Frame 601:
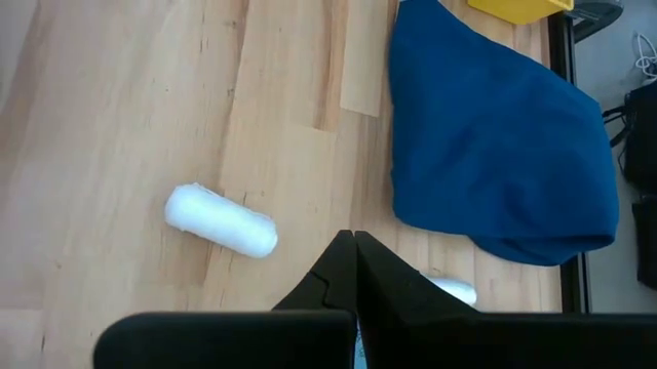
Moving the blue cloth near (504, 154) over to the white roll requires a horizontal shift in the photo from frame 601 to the left.
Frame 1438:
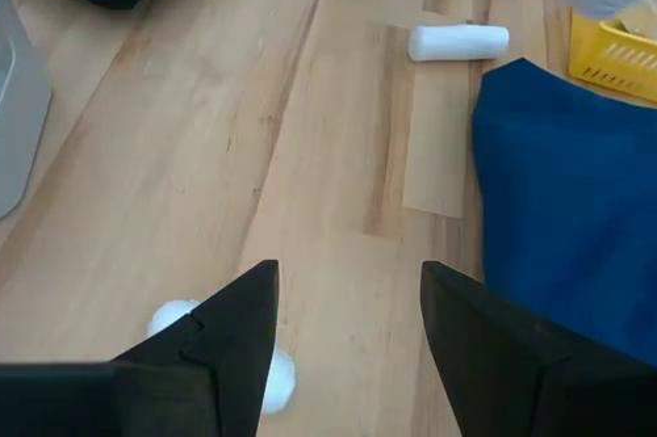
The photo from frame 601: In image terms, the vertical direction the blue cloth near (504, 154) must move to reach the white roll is down.
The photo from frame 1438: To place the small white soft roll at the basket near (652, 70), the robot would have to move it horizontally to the right in the image.
